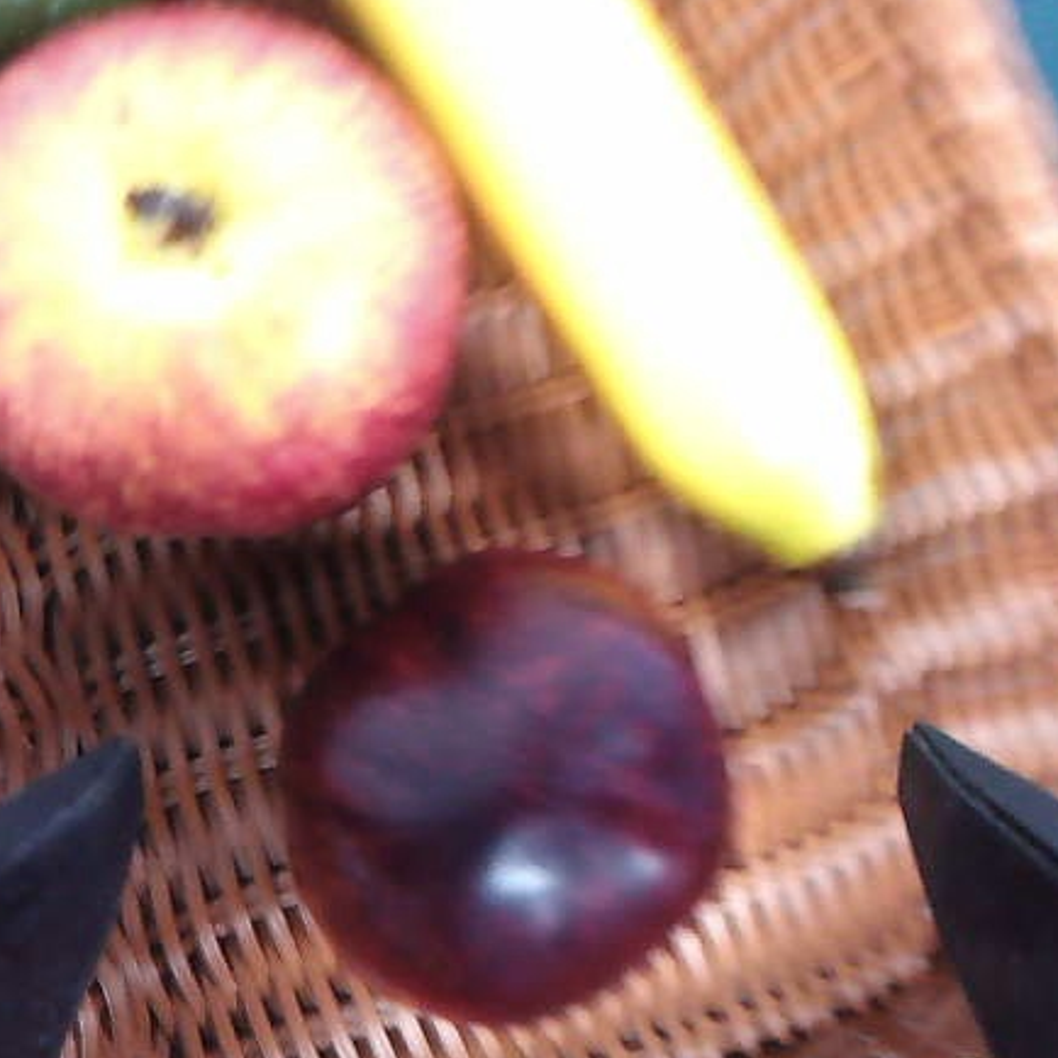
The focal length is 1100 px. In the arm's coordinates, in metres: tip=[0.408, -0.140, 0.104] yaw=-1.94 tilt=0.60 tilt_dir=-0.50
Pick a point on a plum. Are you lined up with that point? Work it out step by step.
Plum: pixel (510, 778)
Where the gripper would land if it went straight down: (530, 762)
Gap right in the picture ≈ -0.002 m
Gap up in the picture ≈ -0.002 m
Picture right, in the arm's axes = (cos(yaw), sin(yaw)) = (cos(-1.94), sin(-1.94)) = (-0.361, -0.933)
Picture up, in the arm's axes = (-sin(yaw), cos(yaw)) = (0.933, -0.361)
Move = gap right · picture right + gap up · picture up = -0.002 · (-0.361, -0.933) + (-0.002) · (0.933, -0.361) = (-0.001, 0.003) m
Goal = tip + move = (0.408, -0.140) + (-0.001, 0.003) = (0.407, -0.137) m
Length of the move = √((-0.001)² + 0.003²) = 0.003 m
Lined up (within 0.02 m)? 0.003 < 0.02, so yes
